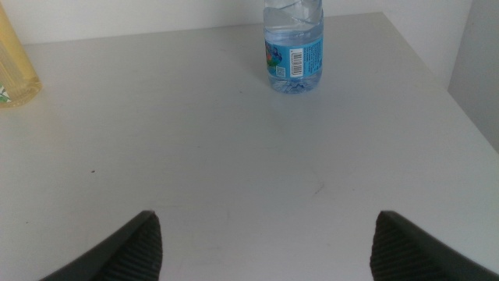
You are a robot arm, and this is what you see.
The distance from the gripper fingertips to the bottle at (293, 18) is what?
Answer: 11.4 in
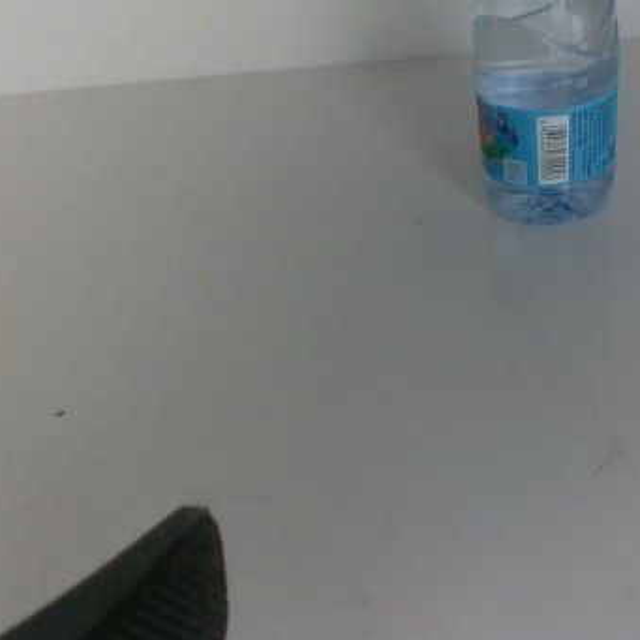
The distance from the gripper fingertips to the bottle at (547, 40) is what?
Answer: 11.4 in
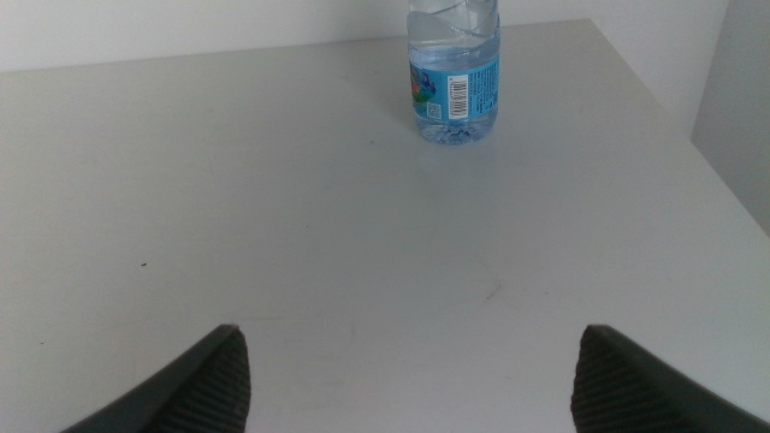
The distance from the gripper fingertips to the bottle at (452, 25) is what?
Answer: 11.5 in
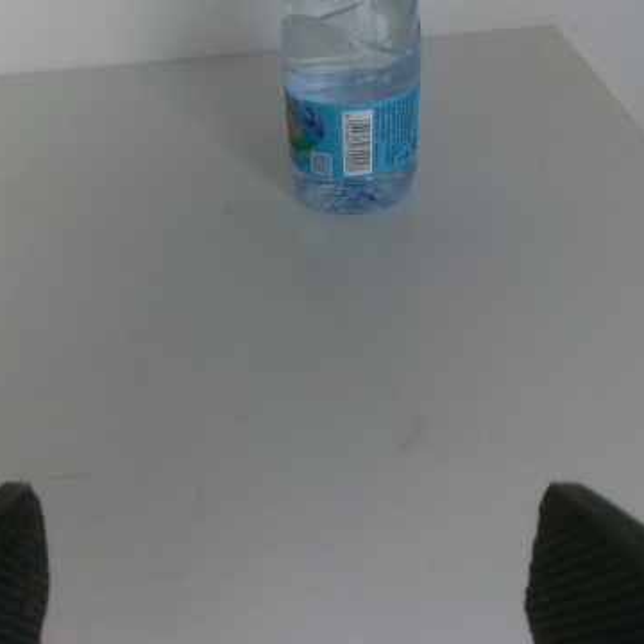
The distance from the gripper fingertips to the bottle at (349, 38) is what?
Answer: 11.4 in
